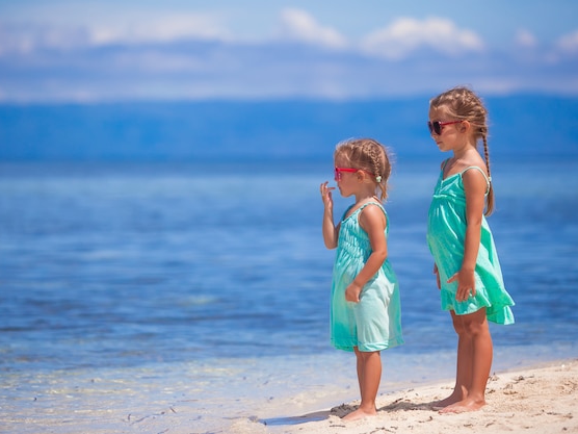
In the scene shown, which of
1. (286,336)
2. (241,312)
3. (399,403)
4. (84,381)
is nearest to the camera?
(399,403)

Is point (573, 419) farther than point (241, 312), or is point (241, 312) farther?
point (241, 312)

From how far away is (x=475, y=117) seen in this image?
9231 mm

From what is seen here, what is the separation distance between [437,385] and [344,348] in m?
2.34

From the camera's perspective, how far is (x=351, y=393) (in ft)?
38.7

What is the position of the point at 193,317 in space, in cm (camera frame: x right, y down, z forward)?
(-98, 104, 1848)

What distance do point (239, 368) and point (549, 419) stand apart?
5.20m

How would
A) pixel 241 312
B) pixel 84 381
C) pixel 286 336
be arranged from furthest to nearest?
pixel 241 312, pixel 286 336, pixel 84 381

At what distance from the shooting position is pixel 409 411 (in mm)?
9401

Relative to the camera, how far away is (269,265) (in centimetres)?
2837

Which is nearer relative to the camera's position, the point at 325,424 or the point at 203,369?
the point at 325,424

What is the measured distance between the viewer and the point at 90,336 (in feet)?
53.9

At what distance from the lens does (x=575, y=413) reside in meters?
8.72

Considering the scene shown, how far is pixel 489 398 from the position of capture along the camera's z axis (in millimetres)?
9739

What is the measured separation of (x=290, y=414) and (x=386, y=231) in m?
1.83

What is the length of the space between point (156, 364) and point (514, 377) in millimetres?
3673

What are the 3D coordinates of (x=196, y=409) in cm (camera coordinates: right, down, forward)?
(-57, 119, 1104)

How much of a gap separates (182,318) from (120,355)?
12.3 feet

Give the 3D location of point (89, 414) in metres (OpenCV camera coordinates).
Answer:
(-1.22, 1.21, 10.94)

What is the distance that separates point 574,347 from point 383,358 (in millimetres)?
1801

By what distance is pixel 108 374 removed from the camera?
13.2 m

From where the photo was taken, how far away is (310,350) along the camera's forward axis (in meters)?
14.9

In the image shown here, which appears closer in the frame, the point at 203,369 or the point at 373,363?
the point at 373,363
